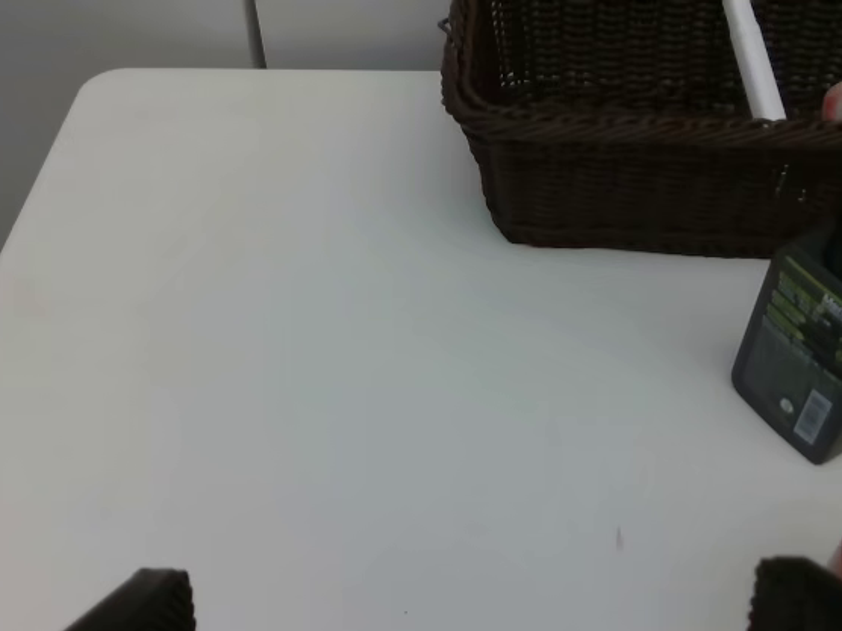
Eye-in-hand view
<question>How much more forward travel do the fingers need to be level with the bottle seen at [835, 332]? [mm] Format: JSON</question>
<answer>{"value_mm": 271}</answer>
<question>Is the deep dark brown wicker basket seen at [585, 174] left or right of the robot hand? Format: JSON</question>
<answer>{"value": "right"}</answer>
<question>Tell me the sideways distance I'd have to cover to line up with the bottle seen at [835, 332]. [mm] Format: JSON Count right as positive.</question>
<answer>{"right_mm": 165}</answer>
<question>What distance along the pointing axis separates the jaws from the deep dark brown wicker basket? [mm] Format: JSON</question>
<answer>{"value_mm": 397}</answer>
